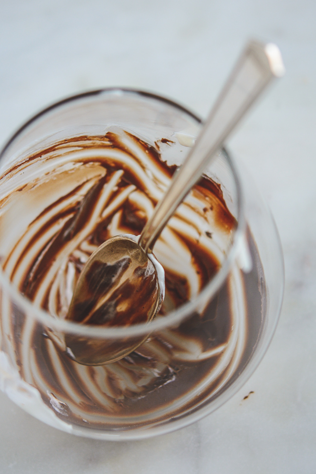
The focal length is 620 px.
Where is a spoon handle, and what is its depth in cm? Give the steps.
Pixel: (218, 129)
Edge pixels: (142, 248), (272, 43)
Span in the image = sqrt((272 - 142)^2 + (248 - 43)^2) = 243 px
True span: about 7.3 cm
Distance from the camera = focal length * true span / span in the image = 620 * 7.3 / 243 = 18.6 cm
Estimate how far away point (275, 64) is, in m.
0.172
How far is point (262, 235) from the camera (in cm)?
24.0
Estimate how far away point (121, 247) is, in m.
0.271
